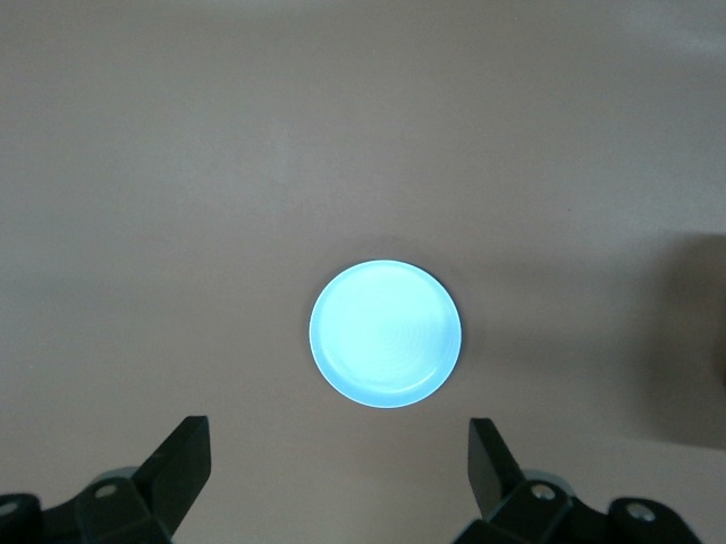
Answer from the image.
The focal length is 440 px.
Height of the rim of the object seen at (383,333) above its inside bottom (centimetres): 1.1
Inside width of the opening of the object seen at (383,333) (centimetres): 17.3
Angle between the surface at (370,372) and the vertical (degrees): 88
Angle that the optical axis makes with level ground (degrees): 81
